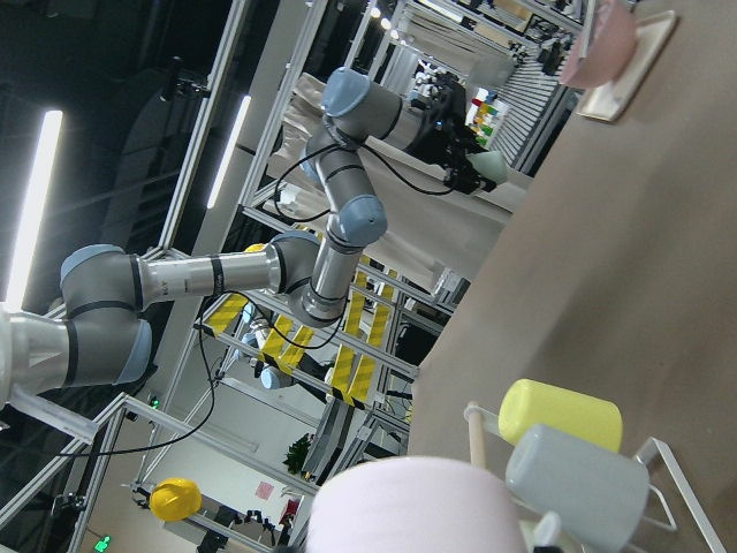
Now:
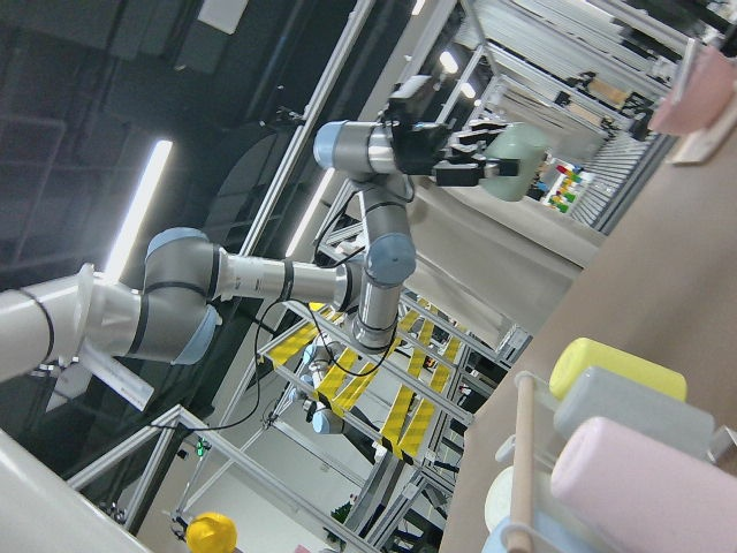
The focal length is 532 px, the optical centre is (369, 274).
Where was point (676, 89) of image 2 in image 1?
[582, 43]
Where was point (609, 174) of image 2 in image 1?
[523, 108]
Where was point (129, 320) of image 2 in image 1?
[59, 354]
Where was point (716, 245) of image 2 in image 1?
[632, 222]
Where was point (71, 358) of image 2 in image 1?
[4, 404]
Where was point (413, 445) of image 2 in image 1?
[363, 390]
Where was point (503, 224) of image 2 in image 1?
[427, 172]
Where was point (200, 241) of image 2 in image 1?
[116, 254]
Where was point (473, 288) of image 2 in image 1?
[404, 237]
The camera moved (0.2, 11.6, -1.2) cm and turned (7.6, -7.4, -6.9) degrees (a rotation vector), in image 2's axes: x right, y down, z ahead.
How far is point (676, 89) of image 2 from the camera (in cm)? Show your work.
Match in image 1: (582, 43)
Lens distortion: small
Corrected for the turn = (582, 43) rotated by (-7.6, 7.4, 6.9) degrees = (678, 142)
Disparity in y = 142 - 89 = 53 px
Pixels from centre = 142 - 274 = -132 px
Depth = (focal length · move down - pixels from centre · move ahead) / disparity = (532 · 11.6 - (-132) · (-1.2)) / 53 = (6171.2 - 158.4) / 53 = 6012.8 / 53 = 113.4 cm
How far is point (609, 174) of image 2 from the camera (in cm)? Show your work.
Match in image 1: (523, 108)
Lens distortion: small
Corrected for the turn = (523, 108) rotated by (-7.6, 7.4, 6.9) degrees = (610, 201)
Disparity in y = 201 - 174 = 27 px
Pixels from centre = 201 - 274 = -73 px
Depth = (focal length · move down - pixels from centre · move ahead) / disparity = (532 · 11.6 - (-73) · (-1.2)) / 27 = (6171.2 - 87.6) / 27 = 6083.6 / 27 = 225.3 cm
